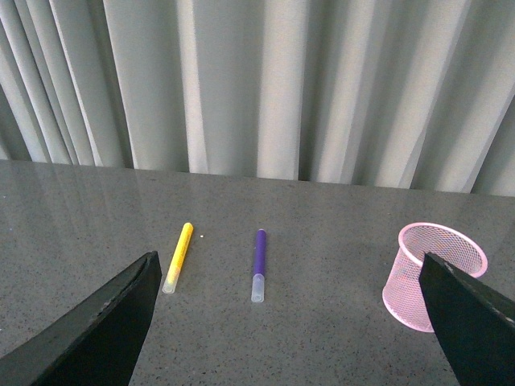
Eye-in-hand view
The lateral move that lines the hand up with the purple pen near x=257, y=264 is 0.008 m to the left.
The distance separating the yellow marker near x=178, y=257 from the fingertips is 0.367 m.
The forward distance from the fingertips along the gripper's axis to the purple pen near x=257, y=264 is 0.262 m.
